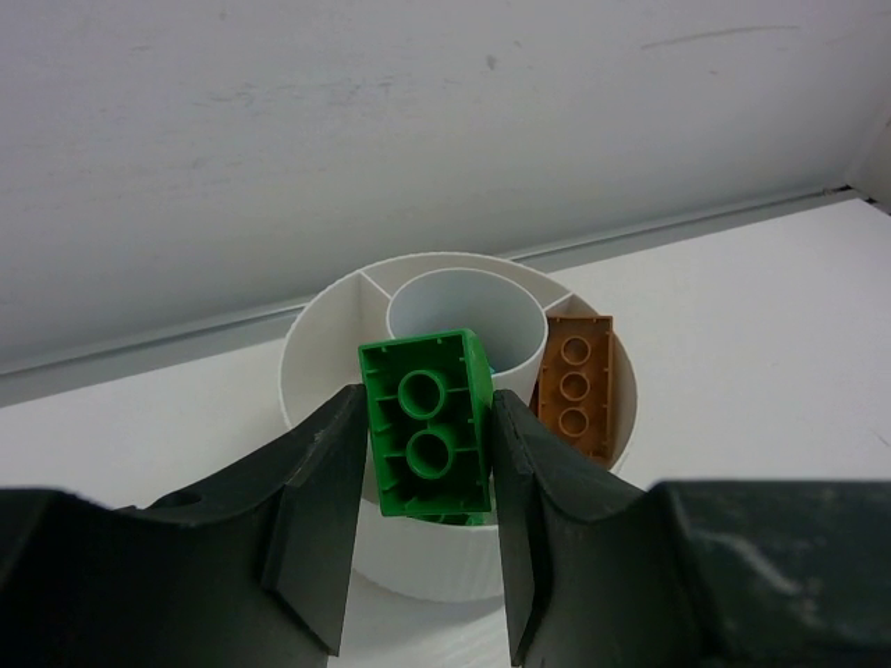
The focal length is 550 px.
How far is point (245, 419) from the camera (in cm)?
30.9
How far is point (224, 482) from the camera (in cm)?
8.4
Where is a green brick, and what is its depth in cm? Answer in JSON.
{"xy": [428, 383], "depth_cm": 14.6}
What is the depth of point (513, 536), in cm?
9.1
